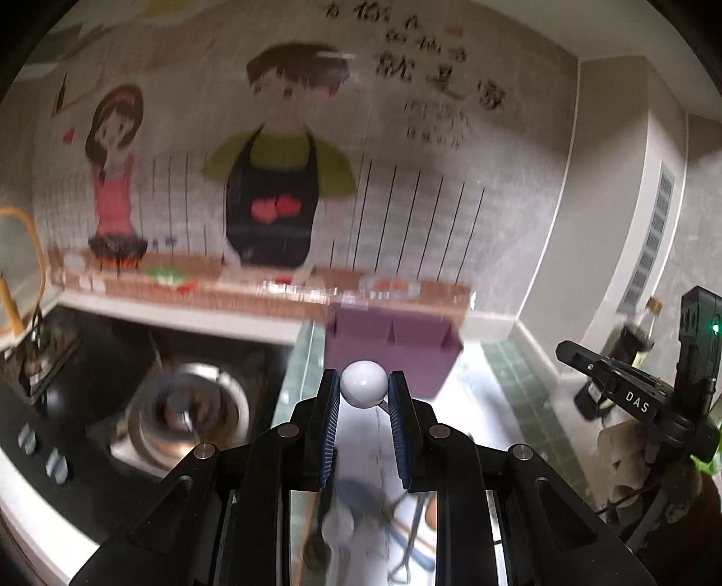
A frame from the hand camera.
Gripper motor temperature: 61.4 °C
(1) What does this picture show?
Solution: It shows a gripper holding a small white ball above a kitchen counter, with a stove and a cartoon mural behind it.
(2) What's the distance from my viewpoint to the purple divided organizer box located at <393, 347>, in cm?
Solution: 35.4
(3) is the cartoon wall mural located at <271, 180> closer than 80 cm to the camera
Solution: yes
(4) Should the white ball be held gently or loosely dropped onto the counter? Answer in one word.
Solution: Gently
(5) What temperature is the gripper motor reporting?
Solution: The gripper motor is reporting 61.4 °C.
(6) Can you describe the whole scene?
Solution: This is a kitchen with a black gas stove on the left and a counter holding a purple divided box and several utensils. The wall behind is decorated with two cartoon figures and Chinese writing. A black two-fingered gripper is in the foreground, and a hand holding another black device marked DAS is on the right.
